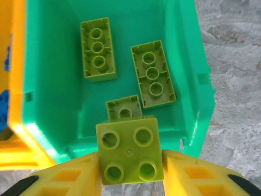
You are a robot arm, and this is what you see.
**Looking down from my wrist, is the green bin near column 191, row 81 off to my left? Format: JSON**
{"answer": false}

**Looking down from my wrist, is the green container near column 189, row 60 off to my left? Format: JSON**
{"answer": false}

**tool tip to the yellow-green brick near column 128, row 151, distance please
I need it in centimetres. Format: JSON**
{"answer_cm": 1.5}

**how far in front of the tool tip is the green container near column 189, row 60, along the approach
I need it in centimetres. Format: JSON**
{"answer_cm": 3.1}

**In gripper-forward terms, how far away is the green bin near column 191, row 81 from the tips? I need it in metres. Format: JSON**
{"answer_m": 0.025}

